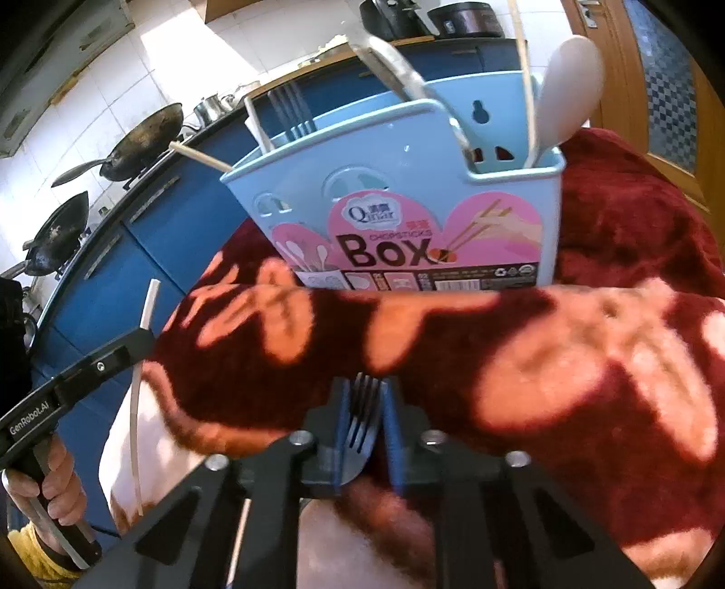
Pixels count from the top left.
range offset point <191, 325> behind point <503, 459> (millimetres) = 187
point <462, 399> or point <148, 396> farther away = point <148, 396>
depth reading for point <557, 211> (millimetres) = 101
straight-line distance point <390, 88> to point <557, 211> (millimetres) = 105
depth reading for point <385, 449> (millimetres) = 112
